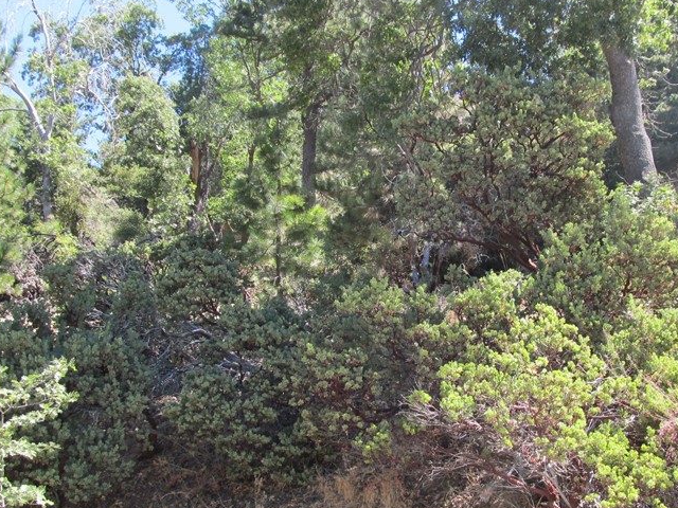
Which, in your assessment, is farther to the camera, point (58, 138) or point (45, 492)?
point (58, 138)

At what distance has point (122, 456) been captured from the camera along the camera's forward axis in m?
5.77

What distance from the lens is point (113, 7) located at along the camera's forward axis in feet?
80.0

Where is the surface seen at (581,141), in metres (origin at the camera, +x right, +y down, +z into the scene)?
(2.22, -1.03, 5.95)

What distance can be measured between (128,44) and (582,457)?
81.3 ft

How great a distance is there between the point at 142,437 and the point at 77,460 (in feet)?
1.95

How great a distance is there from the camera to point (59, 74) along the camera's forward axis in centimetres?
1940

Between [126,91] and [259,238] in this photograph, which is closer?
[259,238]

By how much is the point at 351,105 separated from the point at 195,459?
4.60 metres

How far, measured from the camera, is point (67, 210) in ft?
51.1

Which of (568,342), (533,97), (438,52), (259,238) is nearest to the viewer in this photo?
(568,342)

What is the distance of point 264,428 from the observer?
5.53m

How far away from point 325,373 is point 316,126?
20.2ft

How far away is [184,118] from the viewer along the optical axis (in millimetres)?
18857

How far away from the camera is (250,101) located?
607 inches

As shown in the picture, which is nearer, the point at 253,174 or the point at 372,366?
the point at 372,366

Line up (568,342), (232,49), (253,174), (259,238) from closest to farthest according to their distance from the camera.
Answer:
(568,342), (259,238), (253,174), (232,49)

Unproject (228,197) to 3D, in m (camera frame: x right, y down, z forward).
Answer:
(-1.88, -0.96, 11.42)

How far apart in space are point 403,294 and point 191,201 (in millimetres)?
13098

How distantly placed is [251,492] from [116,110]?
656 inches

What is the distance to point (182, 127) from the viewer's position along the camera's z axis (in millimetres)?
19395

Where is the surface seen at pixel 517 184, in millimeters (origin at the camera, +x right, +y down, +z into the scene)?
(1693, -655, 6154)

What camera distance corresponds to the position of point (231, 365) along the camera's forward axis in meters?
5.95
